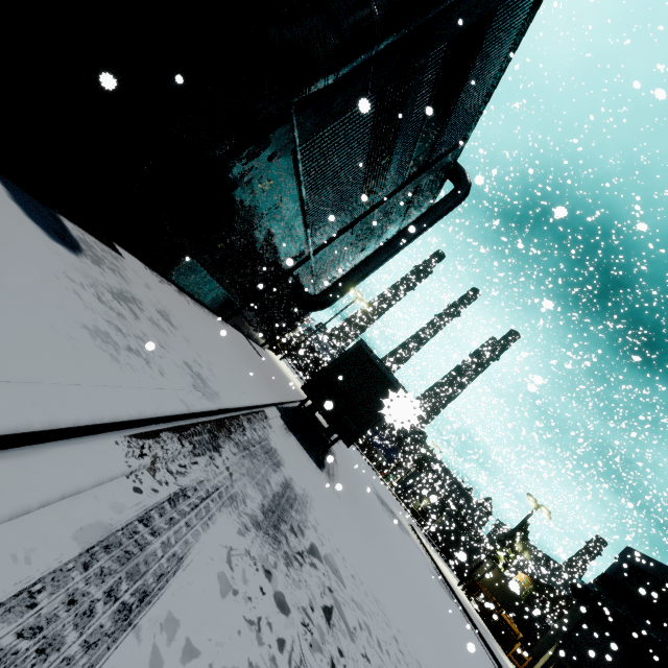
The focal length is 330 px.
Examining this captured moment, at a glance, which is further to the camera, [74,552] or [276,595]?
[276,595]

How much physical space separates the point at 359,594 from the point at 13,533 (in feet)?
19.6

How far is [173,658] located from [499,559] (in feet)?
217

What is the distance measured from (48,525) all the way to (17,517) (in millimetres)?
220

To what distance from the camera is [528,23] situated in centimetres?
1155

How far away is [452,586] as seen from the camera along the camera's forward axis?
22.6 metres

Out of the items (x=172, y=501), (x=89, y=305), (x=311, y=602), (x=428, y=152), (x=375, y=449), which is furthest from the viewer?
(x=375, y=449)

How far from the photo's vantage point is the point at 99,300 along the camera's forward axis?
14.1ft

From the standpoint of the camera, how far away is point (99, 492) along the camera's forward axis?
252cm

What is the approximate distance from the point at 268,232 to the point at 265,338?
11.7 metres

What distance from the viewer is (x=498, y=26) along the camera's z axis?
427 inches

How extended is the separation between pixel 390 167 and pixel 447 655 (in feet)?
53.0

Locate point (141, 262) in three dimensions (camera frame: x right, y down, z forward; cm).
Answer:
(-471, -175, 816)

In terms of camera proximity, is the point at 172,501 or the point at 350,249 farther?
the point at 350,249

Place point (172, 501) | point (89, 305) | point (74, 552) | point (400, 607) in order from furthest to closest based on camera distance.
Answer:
point (400, 607) > point (89, 305) > point (172, 501) > point (74, 552)

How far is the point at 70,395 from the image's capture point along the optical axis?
2.47 metres

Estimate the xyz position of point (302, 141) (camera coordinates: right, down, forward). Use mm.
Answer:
(-823, -4977, 8633)

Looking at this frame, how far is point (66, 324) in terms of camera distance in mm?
3182

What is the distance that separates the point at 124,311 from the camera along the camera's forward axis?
15.7ft

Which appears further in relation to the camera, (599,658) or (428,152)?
(599,658)

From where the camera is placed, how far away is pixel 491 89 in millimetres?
14117

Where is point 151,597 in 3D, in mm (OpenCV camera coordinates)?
(-1235, 1788, 2266)

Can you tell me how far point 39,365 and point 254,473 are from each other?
3.89 m
